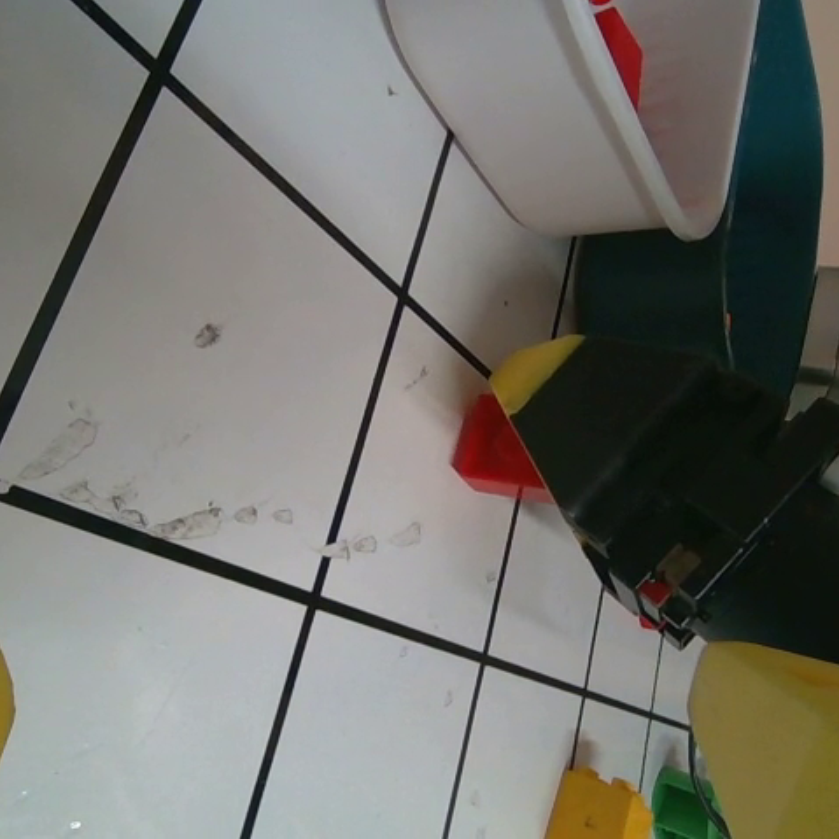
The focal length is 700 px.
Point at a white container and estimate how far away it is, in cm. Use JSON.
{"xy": [515, 72], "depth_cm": 20.1}
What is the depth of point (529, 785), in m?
0.292
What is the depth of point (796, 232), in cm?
41.3
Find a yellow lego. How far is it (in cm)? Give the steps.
Pixel: (594, 808)
Endpoints: (554, 803), (645, 803)
Size in pixels = 645 - 554 = 91 px
Real size ≈ 3.8 cm
Depth = focal length · real size / size in pixels = 700 · 3.8 / 91 = 29.2 cm
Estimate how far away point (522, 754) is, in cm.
28.7
